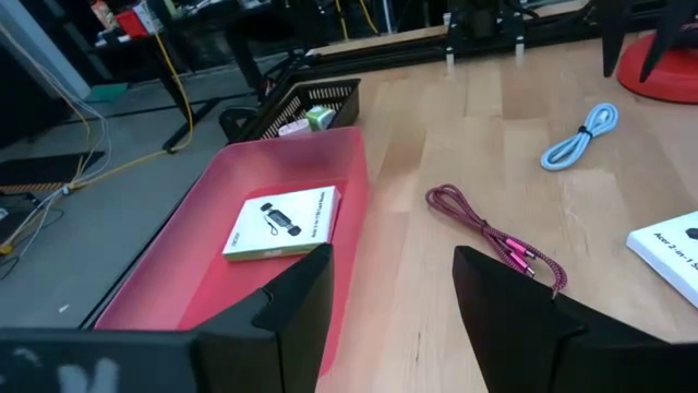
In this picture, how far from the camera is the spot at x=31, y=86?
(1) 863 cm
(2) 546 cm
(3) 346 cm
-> 3
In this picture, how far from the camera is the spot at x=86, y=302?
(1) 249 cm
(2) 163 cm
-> 2
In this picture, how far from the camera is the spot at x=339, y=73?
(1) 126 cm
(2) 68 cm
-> 2
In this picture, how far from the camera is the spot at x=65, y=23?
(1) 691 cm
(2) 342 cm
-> 2
